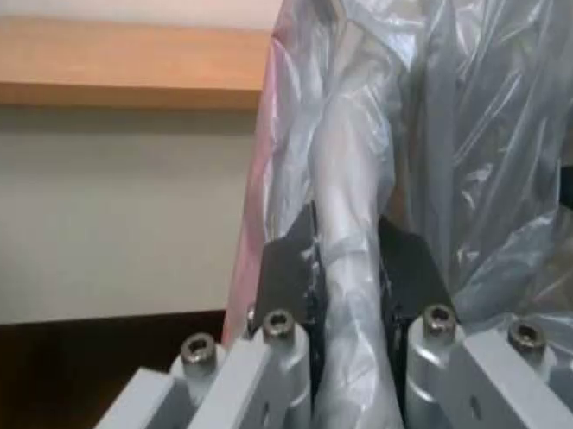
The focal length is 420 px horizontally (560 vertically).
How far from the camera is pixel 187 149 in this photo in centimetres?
35.5

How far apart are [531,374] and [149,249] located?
34.5 cm

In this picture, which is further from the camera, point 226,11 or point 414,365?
point 226,11

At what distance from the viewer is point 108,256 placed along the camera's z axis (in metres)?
0.374

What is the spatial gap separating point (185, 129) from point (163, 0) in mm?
334

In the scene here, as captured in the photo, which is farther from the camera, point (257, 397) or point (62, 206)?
point (62, 206)

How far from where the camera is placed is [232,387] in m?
0.082

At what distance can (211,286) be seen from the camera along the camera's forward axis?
1.313 feet

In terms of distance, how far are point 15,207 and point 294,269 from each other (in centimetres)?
31.7

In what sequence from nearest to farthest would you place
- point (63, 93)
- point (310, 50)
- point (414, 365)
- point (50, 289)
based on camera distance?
1. point (414, 365)
2. point (310, 50)
3. point (63, 93)
4. point (50, 289)

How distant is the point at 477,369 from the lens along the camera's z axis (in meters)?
0.079

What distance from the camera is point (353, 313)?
0.353ft

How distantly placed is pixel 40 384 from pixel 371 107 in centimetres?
64.2

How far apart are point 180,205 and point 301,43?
237 mm

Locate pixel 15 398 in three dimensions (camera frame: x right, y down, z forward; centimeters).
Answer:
(-35.2, 18.0, 56.5)

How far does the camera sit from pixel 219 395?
80 millimetres

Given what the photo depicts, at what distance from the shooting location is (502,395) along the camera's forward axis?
7.3cm

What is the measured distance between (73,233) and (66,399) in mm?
320

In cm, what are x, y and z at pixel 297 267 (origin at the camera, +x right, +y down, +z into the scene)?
(0.4, 1.1, 12.1)

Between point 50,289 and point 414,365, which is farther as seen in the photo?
point 50,289

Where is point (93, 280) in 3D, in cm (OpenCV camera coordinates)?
(-16.9, 4.3, 37.9)

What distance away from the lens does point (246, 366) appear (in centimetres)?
8.7

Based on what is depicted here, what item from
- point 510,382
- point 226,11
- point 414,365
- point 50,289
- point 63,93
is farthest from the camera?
point 226,11
